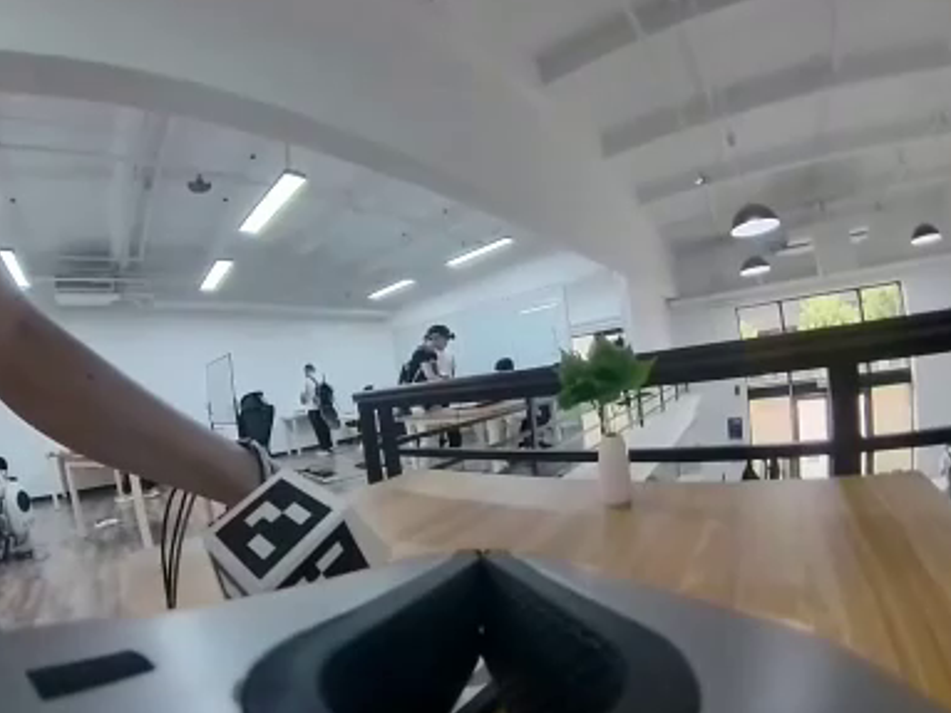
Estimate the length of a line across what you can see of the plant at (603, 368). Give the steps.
Actual span ≈ 11.2 cm
Opposite edges: (580, 405), (617, 346)
Span in pixels = √((617 - 580)² + (405 - 346)²) = 70 px
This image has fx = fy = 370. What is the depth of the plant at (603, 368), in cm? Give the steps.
Distance = focal length · actual span / span in pixels = 370 · 11.2 / 70 = 59.2 cm
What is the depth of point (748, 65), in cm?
252.5
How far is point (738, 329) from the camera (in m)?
4.99
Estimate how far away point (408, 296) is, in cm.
612.4
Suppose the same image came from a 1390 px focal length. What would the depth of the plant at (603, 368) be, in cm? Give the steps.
Distance = focal length · actual span / span in pixels = 1390 · 11.2 / 70 = 222.4 cm
